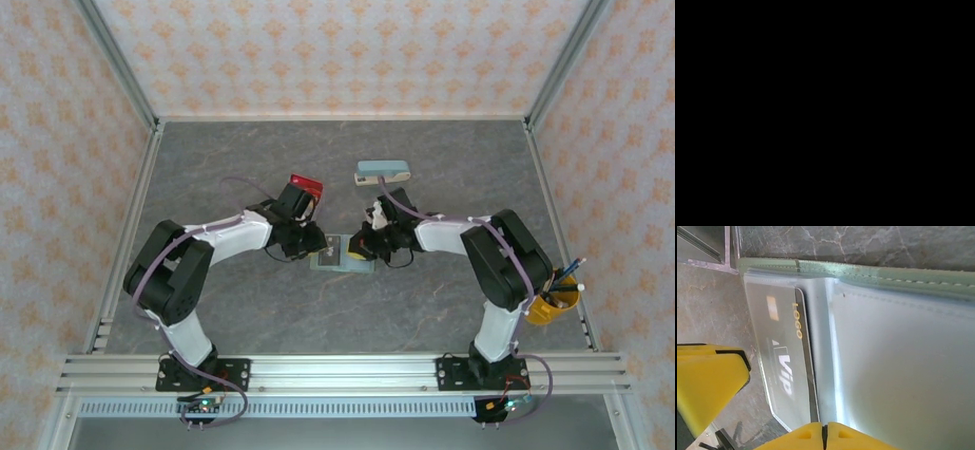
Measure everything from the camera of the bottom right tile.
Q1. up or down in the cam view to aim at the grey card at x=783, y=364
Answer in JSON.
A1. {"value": "up"}

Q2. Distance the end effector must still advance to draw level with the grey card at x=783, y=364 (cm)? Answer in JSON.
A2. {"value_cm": 3.5}

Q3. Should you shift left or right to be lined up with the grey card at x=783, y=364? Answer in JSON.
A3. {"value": "left"}

